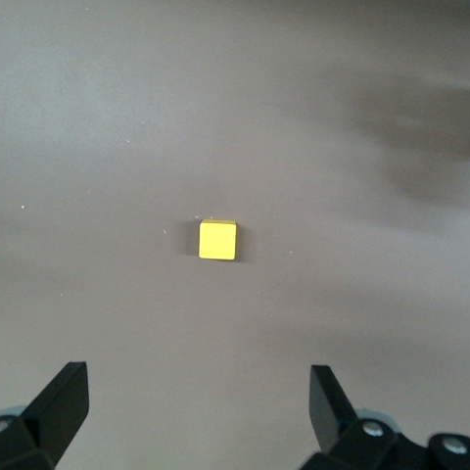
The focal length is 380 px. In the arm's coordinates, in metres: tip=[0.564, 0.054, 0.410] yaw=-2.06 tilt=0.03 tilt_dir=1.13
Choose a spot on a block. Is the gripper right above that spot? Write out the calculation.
Block: pixel (217, 234)
Spot straight below the gripper: (225, 248)
Gap right in the picture ~ -0.010 m
Gap up in the picture ~ 0.019 m
Picture right, in the arm's axes = (cos(yaw), sin(yaw)) = (cos(-2.06), sin(-2.06)) = (-0.470, -0.883)
Picture up, in the arm's axes = (-sin(yaw), cos(yaw)) = (0.883, -0.470)
Move = gap right * picture right + gap up * picture up = -0.010 * (-0.470, -0.883) + 0.019 * (0.883, -0.470) = (0.021, 0.000) m
Target = tip + move = (0.564, 0.054) + (0.021, 0.000) = (0.585, 0.054) m
Distance to move = sqrt(0.021**2 + 0.000**2) = 0.021 m
Lined up (within 0.02 m)? 0.021 >= 0.02, so no
